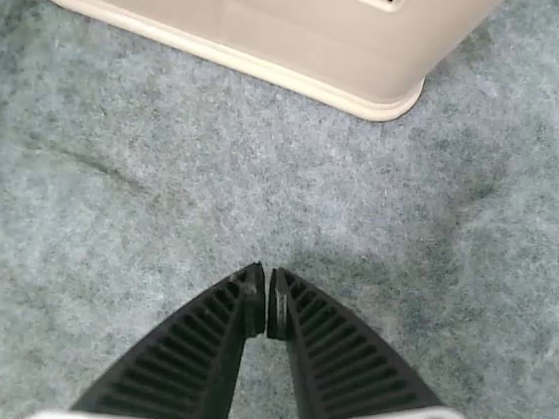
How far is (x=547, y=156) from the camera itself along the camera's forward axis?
0.550 feet

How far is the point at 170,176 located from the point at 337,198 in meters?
0.057

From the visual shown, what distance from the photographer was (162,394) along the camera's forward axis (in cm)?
8.2

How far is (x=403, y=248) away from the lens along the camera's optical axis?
0.509 ft

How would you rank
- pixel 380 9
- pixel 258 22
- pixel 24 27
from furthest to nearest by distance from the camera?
pixel 24 27
pixel 258 22
pixel 380 9

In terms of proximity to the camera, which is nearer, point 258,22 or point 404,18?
point 404,18

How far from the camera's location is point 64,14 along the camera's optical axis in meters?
0.159

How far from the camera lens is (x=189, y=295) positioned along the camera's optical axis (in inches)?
5.67

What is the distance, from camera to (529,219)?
16.2 centimetres

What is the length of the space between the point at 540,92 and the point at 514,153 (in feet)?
0.096

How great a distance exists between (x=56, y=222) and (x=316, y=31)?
0.097m

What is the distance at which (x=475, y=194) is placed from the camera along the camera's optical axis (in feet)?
0.532

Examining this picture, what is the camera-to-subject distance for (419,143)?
16.5cm

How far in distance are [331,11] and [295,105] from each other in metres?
0.047

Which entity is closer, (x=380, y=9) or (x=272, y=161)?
(x=380, y=9)

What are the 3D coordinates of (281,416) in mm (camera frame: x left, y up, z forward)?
(-1, -63, 140)

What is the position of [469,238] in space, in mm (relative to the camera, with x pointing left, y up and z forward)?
(-67, -10, 158)

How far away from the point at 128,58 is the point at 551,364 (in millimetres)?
178

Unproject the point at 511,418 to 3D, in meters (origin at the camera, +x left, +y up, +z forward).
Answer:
(-0.076, -0.069, 0.147)

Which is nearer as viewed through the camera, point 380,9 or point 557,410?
point 380,9

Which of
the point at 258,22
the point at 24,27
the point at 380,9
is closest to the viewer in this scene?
the point at 380,9

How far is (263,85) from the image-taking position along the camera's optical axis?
6.38 inches

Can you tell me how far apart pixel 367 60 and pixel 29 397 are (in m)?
0.139
